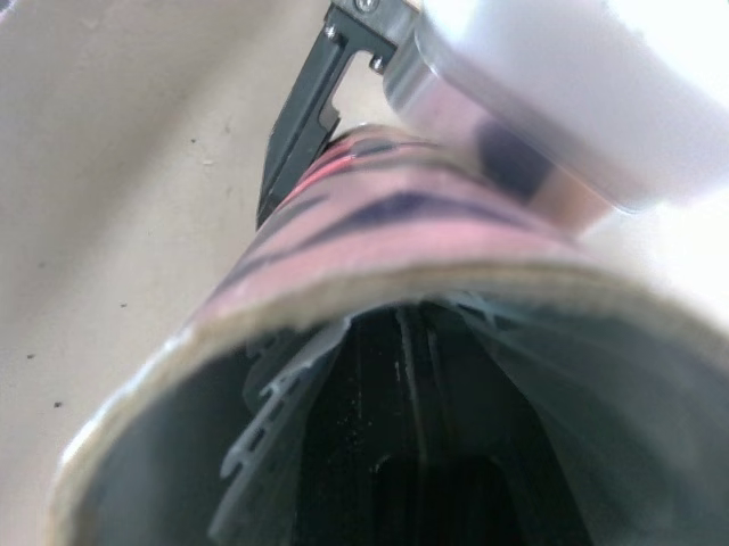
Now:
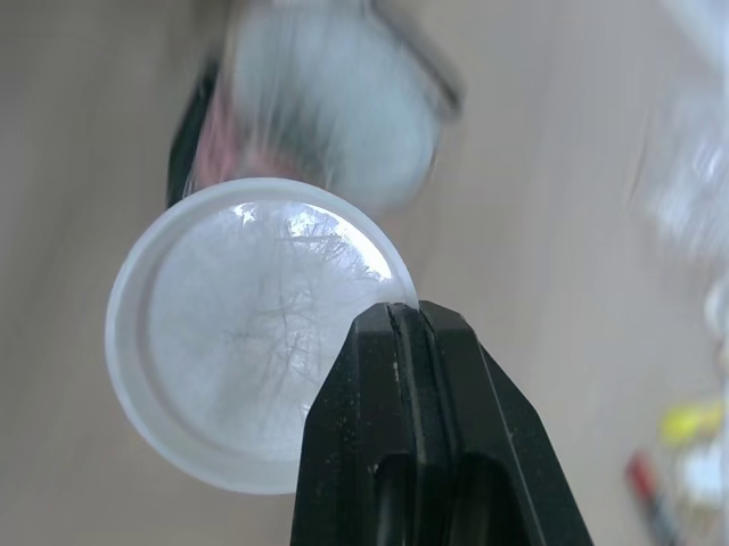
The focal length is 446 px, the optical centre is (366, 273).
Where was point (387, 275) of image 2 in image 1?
moved
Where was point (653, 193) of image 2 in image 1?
out of view
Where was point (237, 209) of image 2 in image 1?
moved
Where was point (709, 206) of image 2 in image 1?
out of view
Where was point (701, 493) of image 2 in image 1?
out of view
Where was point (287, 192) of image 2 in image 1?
moved
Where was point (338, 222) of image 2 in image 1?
moved
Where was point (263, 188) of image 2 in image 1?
moved
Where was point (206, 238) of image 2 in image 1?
moved
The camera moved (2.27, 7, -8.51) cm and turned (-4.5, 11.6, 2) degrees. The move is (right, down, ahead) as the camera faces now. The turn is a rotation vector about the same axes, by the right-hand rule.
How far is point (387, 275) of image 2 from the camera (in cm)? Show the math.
Match in image 1: it moved, so can't triangulate
Depth by eye ≈ 11.0 cm
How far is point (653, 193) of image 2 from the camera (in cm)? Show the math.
Match in image 1: out of view, so can't triangulate
Depth by eye ≈ 48.6 cm
